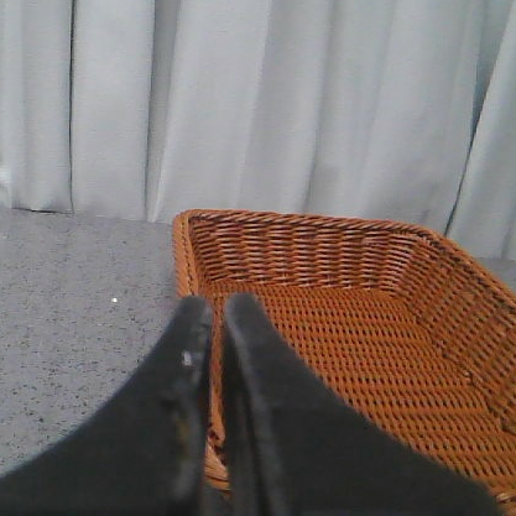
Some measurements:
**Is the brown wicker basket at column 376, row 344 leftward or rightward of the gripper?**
Right

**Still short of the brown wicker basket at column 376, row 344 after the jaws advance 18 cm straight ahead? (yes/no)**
Yes

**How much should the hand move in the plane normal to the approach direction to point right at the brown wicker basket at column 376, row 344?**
Right 12.3 cm and down 19.1 cm

